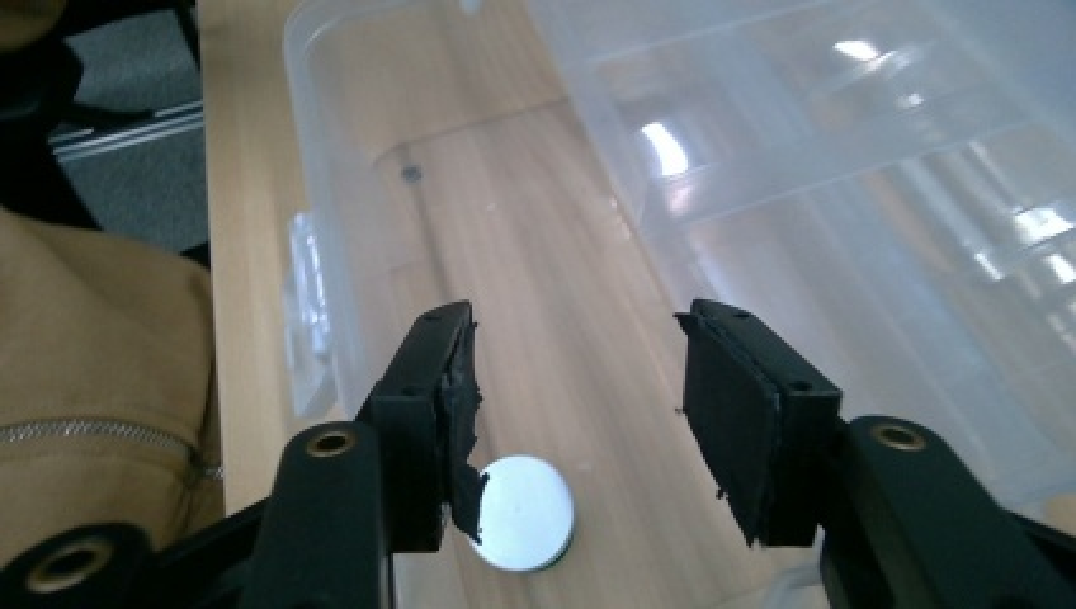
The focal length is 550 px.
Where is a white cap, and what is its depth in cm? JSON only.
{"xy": [529, 513], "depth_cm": 20.0}
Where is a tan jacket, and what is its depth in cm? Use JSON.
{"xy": [105, 315], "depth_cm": 26.0}
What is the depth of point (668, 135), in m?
0.355
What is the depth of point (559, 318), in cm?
29.8
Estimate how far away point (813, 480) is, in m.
0.071
